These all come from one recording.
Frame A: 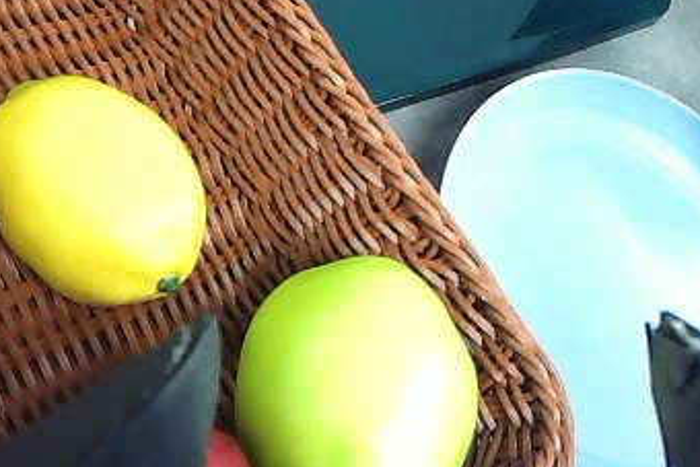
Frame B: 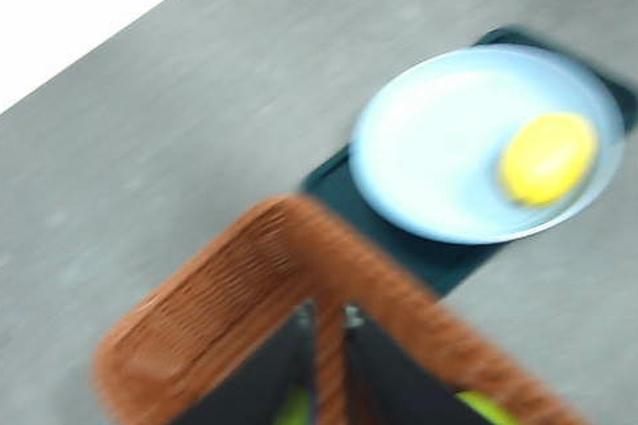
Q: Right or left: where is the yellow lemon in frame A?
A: Left.
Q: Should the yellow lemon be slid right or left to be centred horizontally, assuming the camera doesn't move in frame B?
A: Left.
